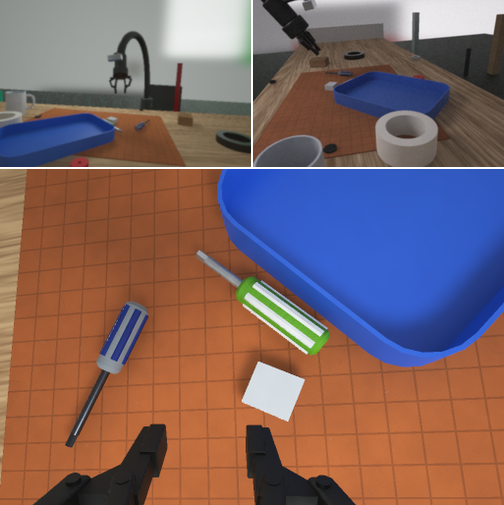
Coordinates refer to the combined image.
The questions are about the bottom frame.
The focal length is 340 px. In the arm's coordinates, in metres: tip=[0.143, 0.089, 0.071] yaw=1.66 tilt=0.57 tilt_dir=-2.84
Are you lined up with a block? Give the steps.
Block: at (273, 391)
Where the gripper would land: (240, 431)
Offset right in the image ≈ 0.026 m
Offset up in the image ≈ 0.029 m
Image right, in the arm's axes = (cos(yaw), sin(yaw)) = (cos(1.66), sin(1.66)) = (-0.089, 0.996)
Image up, in the arm's axes = (-sin(yaw), cos(yaw)) = (-0.996, -0.089)
Move = offset right × image right + offset up × image up = 0.026 × (-0.089, 0.996) + 0.029 × (-0.996, -0.089) = (-0.031, 0.023) m
Goal = tip + move = (0.143, 0.089) + (-0.031, 0.023) = (0.112, 0.112) m
Distance to move = √((-0.031)² + 0.023²) = 0.039 m
Lined up (within 0.02 m)? 0.039 ≥ 0.02, so no
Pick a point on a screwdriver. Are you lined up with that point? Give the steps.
Screwdriver: at (274, 310)
Where the gripper would land: (240, 431)
Offset right in the image ≈ 0.028 m
Offset up in the image ≈ 0.088 m
Image right, in the arm's axes = (cos(yaw), sin(yaw)) = (cos(1.66), sin(1.66)) = (-0.089, 0.996)
Image up, in the arm's axes = (-sin(yaw), cos(yaw)) = (-0.996, -0.089)
Move = offset right × image right + offset up × image up = 0.028 × (-0.089, 0.996) + 0.088 × (-0.996, -0.089) = (-0.090, 0.020) m
Goal = tip + move = (0.143, 0.089) + (-0.090, 0.020) = (0.053, 0.109) m
Distance to move = √((-0.090)² + 0.020²) = 0.092 m
Lined up (within 0.02 m)? 0.092 ≥ 0.02, so no
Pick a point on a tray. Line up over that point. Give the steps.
Tray: at (392, 229)
Where the gripper would land: (240, 431)
Offset right in the image ≈ 0.119 m
Offset up in the image ≈ 0.155 m
Image right, in the arm's axes = (cos(yaw), sin(yaw)) = (cos(1.66), sin(1.66)) = (-0.089, 0.996)
Image up, in the arm's axes = (-sin(yaw), cos(yaw)) = (-0.996, -0.089)
Move = offset right × image right + offset up × image up = 0.119 × (-0.089, 0.996) + 0.155 × (-0.996, -0.089) = (-0.165, 0.105) m
Goal = tip + move = (0.143, 0.089) + (-0.165, 0.105) = (-0.022, 0.194) m
Distance to move = √((-0.165)² + 0.105²) = 0.196 m
Lined up before the move (within 0.02 m)? 0.196 ≥ 0.02, so no
